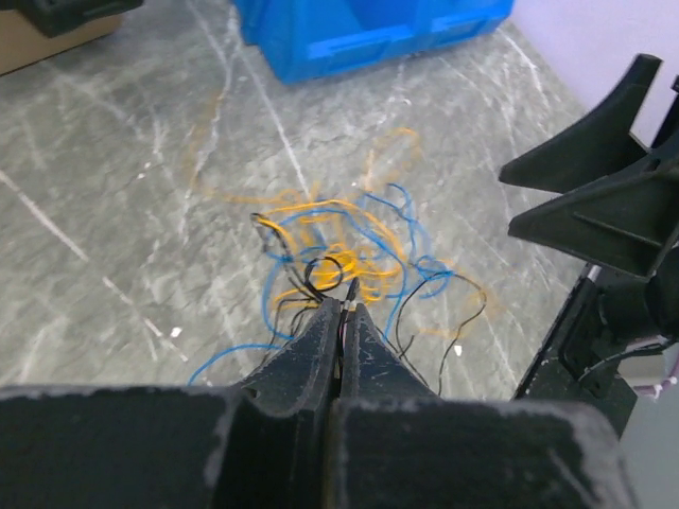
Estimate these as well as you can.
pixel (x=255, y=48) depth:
432 millimetres
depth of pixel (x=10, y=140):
328 millimetres
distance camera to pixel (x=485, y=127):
527 millimetres
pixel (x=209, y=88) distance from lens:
401 millimetres
